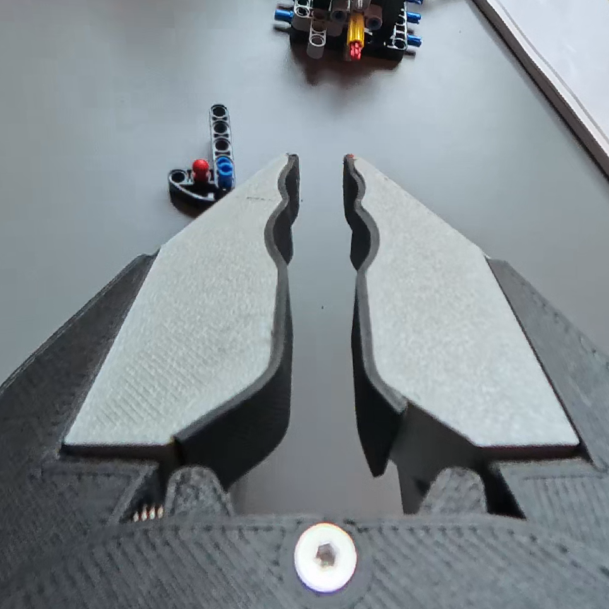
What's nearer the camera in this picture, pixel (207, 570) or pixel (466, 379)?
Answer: pixel (207, 570)
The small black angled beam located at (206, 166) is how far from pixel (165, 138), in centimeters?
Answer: 3.3
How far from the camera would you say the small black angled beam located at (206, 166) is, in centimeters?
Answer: 17.5
